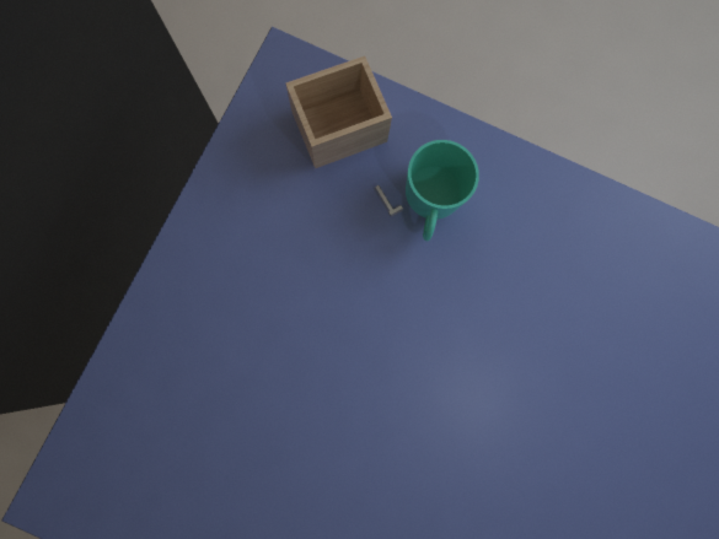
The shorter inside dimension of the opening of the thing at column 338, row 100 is 7.8 cm.
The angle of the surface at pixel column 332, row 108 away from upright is 89°.
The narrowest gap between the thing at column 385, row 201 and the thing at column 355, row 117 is 5.7 cm.
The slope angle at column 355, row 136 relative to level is 89°.
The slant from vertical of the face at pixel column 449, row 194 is 90°.
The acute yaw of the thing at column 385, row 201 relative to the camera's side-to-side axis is 59°.
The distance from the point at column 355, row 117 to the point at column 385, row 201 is 13.3 cm.
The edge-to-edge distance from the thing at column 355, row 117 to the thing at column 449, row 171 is 5.3 cm.
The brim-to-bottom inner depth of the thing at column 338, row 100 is 8.2 cm.
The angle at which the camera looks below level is 82°.
